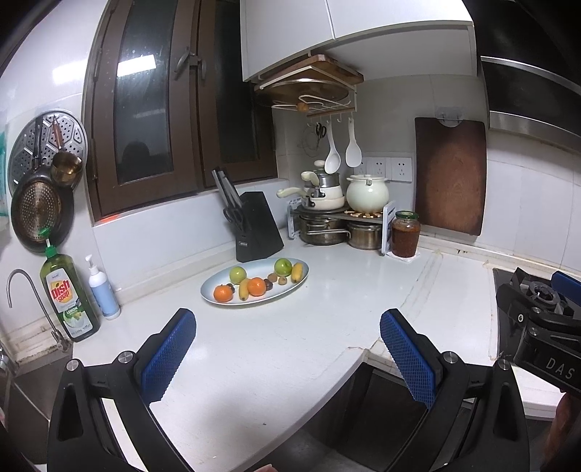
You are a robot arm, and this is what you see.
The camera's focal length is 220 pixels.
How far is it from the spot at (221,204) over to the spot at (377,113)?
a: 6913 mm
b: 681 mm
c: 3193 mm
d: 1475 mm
b
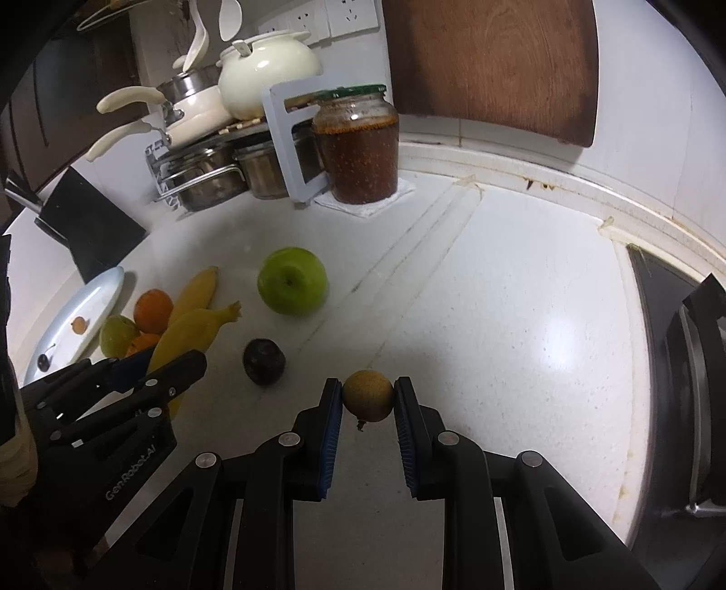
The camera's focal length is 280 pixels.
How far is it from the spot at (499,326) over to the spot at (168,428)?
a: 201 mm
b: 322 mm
a
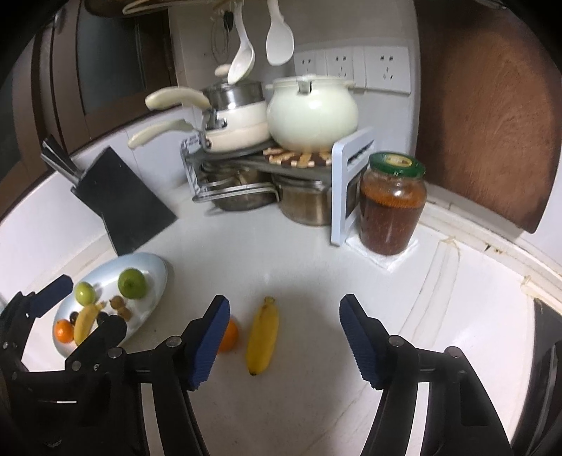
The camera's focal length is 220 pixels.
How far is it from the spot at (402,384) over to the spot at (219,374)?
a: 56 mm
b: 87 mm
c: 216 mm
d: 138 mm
c
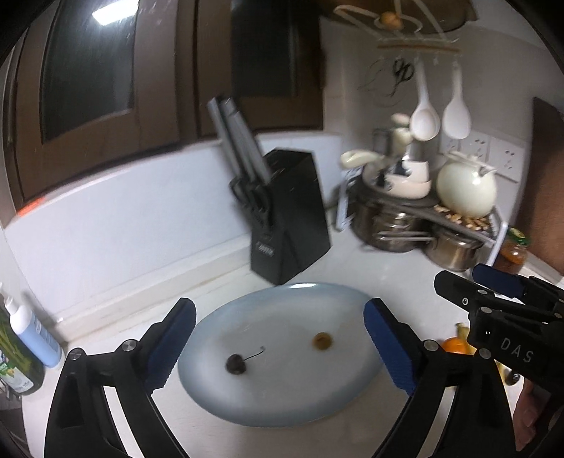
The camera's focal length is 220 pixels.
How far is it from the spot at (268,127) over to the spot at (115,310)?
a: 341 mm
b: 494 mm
b
